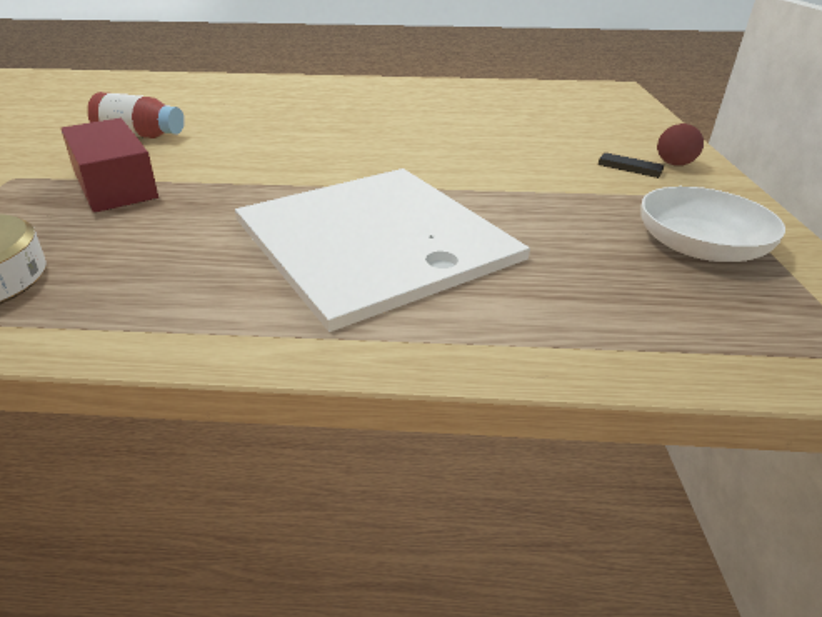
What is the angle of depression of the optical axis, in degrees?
around 37 degrees

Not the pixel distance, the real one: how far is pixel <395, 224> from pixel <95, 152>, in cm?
around 27.1 centimeters

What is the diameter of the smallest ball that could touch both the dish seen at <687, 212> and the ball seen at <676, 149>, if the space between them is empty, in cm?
around 9.5 centimeters

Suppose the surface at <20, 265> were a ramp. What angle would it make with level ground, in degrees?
around 90 degrees

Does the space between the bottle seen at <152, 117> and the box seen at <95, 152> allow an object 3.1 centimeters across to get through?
yes

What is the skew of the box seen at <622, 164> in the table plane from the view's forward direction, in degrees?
around 60 degrees

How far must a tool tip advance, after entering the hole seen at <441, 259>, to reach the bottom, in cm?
around 0.8 centimeters

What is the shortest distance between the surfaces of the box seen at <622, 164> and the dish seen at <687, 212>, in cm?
around 7.5 centimeters

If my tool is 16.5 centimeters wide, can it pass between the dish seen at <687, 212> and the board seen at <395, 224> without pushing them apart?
no

